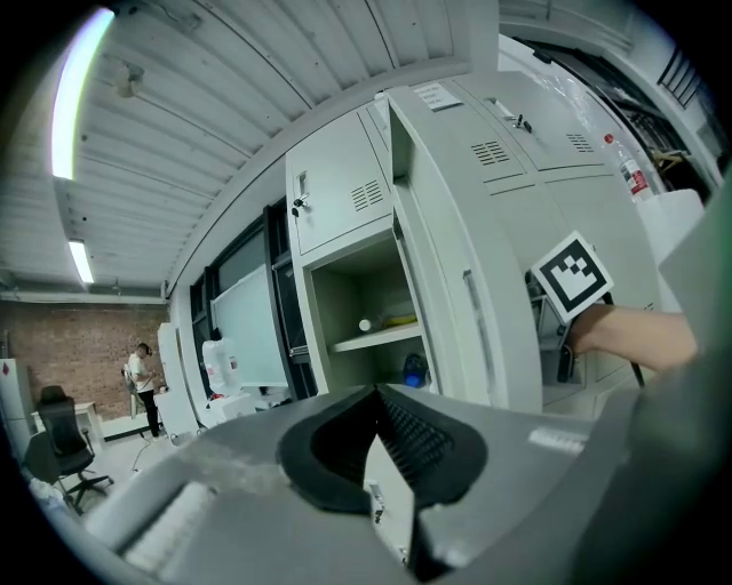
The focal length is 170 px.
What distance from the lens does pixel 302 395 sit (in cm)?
130.6

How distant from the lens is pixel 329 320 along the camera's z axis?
47.0 cm

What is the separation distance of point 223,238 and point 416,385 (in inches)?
101.73

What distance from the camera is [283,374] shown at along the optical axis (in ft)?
4.803

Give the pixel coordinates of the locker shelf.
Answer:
(378, 338)

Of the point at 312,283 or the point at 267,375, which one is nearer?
the point at 312,283

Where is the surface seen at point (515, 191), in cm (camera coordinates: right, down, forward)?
(27.6, -20.4, 24.2)

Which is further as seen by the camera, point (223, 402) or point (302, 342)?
point (302, 342)

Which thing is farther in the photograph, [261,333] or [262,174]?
[261,333]

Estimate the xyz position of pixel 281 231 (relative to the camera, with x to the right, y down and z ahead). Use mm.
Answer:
(-917, -684, 1607)

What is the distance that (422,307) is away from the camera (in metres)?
0.304

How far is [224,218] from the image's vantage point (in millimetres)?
1488

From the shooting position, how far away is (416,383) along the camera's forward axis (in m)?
0.485

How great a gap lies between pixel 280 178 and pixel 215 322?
220.2 centimetres

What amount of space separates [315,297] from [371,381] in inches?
15.56

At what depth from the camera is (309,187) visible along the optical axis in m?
0.422

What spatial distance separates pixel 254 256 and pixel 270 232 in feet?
1.680

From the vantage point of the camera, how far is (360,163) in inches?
14.34
